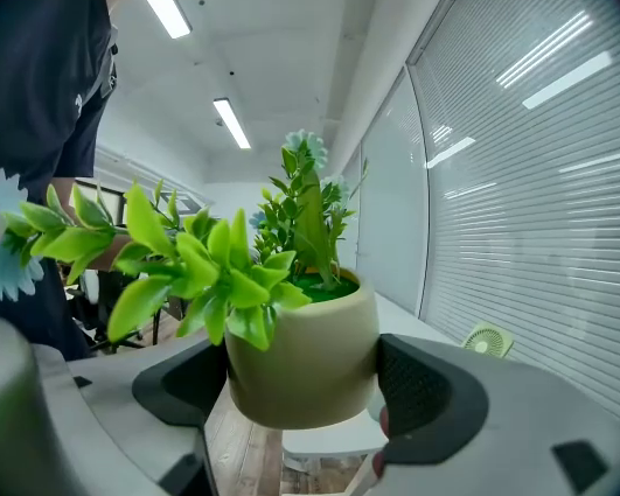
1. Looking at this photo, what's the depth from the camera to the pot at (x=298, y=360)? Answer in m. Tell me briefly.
About 0.070 m from the camera.
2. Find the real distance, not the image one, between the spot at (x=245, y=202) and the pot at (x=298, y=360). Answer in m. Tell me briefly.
Around 3.362 m, point to point.
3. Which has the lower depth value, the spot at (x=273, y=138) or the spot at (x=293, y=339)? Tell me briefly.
I'd say the spot at (x=293, y=339).
